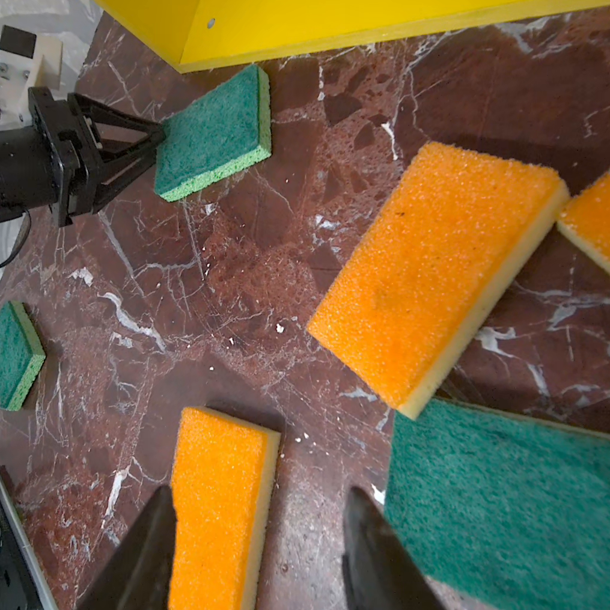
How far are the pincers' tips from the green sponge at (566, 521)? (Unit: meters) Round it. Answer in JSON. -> {"value_m": 0.14}
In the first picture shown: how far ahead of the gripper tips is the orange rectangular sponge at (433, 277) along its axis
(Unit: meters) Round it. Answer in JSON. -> {"value_m": 0.11}
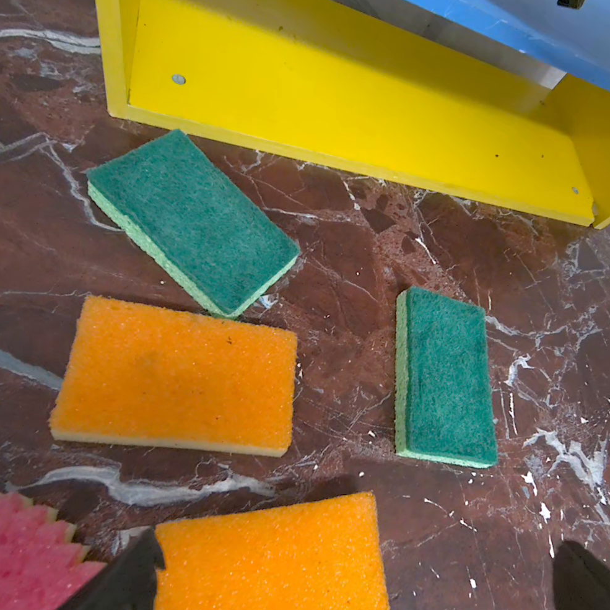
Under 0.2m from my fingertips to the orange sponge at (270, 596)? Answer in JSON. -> {"value": true}
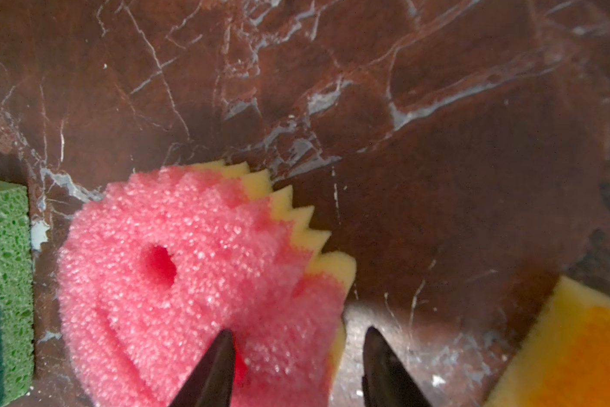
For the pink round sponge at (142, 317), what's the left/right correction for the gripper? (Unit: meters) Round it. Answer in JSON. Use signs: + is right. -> {"right_m": -0.05}
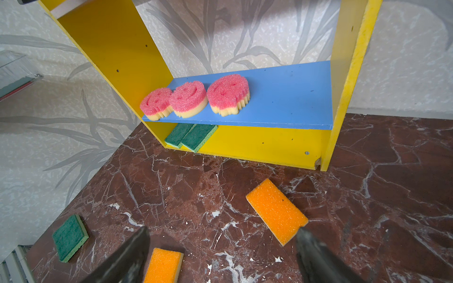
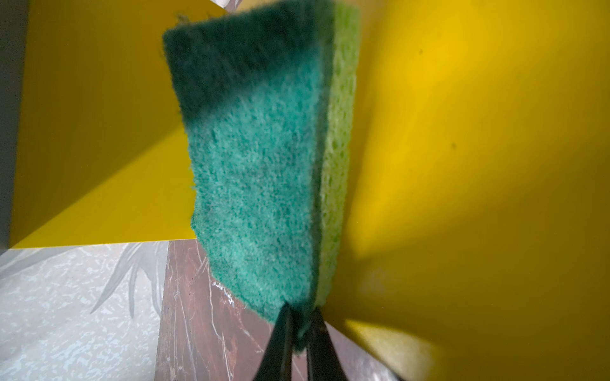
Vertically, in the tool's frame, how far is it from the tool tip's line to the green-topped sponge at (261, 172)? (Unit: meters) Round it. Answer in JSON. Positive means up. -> {"up_m": 0.06}
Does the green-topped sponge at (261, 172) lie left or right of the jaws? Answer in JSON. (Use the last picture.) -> {"value": "left"}
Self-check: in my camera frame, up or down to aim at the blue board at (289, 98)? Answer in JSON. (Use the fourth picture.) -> {"value": "up"}
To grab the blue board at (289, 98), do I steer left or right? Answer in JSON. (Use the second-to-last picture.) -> {"value": "right"}
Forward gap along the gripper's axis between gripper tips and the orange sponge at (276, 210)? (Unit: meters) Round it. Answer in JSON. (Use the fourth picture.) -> {"value_m": 0.18}
